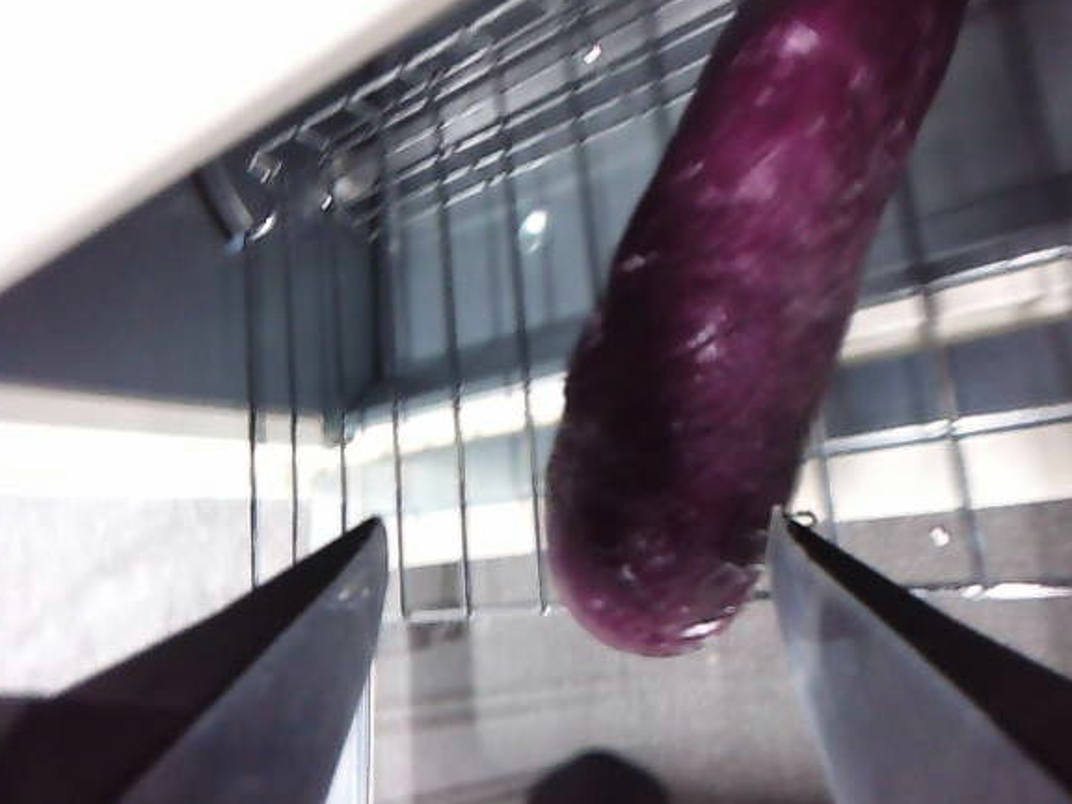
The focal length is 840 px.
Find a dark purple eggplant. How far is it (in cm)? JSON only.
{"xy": [710, 341], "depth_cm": 12.2}
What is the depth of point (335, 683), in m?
0.108
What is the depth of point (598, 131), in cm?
25.9
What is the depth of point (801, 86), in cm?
12.2
